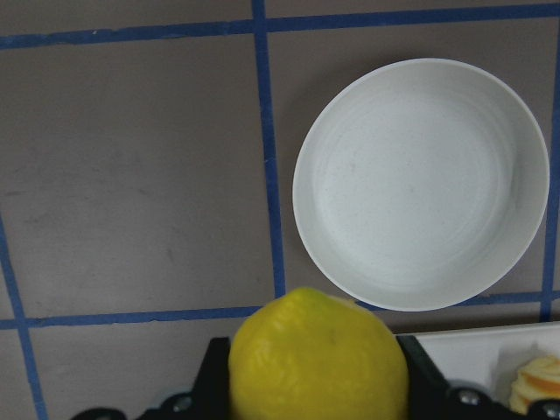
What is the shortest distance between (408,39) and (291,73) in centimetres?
9.2

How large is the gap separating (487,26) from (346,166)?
14.9cm

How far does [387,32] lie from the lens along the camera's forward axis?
311 mm

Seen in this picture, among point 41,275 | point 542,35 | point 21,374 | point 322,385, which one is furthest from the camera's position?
point 21,374

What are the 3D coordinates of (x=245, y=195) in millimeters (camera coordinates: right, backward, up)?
(-31, -342, 12)

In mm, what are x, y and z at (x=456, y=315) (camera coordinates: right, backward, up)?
(158, -367, -95)

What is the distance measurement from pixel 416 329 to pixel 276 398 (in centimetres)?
28.5

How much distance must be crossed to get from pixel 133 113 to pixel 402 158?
22.0 centimetres

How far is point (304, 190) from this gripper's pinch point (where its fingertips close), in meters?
0.179

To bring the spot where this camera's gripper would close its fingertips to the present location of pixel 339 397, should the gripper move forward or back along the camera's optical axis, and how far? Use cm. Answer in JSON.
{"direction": "back", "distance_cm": 4.0}

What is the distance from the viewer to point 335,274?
334 mm

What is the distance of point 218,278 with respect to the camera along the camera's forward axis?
0.359 m

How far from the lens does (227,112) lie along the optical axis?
1.069 ft

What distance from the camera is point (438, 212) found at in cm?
34.2

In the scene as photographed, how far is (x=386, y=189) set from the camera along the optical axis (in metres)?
0.337

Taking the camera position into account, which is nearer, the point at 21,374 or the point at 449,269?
the point at 449,269

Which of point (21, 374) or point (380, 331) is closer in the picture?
point (380, 331)

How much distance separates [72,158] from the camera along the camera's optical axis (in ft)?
1.098

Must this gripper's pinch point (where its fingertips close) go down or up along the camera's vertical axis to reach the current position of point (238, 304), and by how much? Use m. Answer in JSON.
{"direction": "down", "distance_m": 0.027}

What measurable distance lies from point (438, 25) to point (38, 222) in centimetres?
36.3

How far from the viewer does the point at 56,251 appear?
1.160 feet

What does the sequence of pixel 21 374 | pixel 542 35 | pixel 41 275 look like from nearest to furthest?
pixel 542 35 < pixel 41 275 < pixel 21 374

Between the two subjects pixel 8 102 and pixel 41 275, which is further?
pixel 41 275

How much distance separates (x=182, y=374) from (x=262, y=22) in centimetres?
31.6

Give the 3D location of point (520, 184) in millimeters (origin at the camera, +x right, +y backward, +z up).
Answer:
(192, -328, 21)

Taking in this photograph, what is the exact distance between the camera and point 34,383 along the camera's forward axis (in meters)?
0.384

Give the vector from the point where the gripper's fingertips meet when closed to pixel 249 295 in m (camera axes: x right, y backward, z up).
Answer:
(-0.040, -0.203, -0.018)
